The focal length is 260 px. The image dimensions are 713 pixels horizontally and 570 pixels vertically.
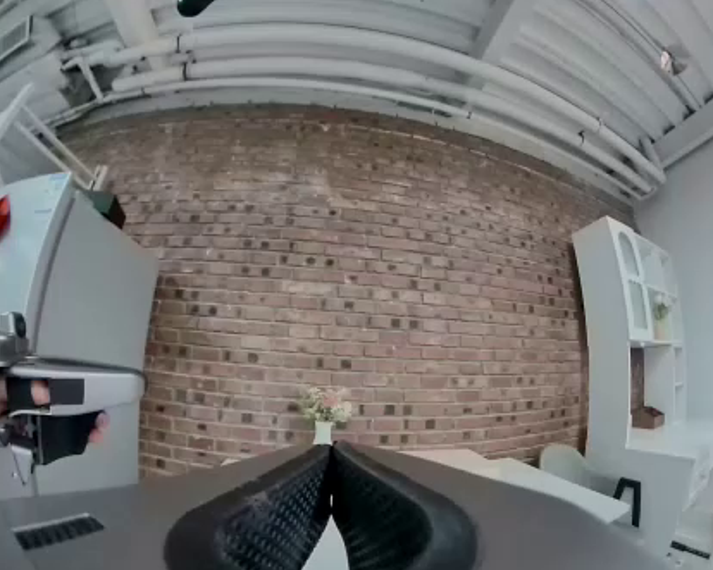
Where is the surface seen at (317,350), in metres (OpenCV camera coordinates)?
(-0.153, 0.262, 1.010)

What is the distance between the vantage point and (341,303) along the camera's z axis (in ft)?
3.560

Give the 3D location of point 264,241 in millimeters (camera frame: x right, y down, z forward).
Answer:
(-402, -196, 1104)

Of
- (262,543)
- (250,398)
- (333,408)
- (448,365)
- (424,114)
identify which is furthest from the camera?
(424,114)

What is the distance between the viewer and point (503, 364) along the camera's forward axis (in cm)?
114.9

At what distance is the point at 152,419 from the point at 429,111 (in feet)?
7.388

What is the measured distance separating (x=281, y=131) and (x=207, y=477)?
159.1 cm

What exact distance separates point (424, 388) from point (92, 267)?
1.280 m

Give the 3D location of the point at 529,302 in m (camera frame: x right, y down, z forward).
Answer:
(0.926, 0.075, 1.280)

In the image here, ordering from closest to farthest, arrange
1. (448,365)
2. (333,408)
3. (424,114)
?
(333,408) → (448,365) → (424,114)

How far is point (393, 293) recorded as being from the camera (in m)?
1.142

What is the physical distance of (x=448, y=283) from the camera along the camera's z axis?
1211mm

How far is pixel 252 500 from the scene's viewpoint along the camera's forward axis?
0.052m

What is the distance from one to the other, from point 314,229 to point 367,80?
0.955 metres

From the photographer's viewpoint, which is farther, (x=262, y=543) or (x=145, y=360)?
(x=145, y=360)

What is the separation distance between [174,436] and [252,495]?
116.0cm

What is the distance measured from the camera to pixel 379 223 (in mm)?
1235

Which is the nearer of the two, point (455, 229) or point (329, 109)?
point (455, 229)

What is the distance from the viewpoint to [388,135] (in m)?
1.436

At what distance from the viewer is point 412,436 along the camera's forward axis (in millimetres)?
976

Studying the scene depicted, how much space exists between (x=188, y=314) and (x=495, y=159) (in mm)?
1952

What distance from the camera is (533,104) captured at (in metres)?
1.403
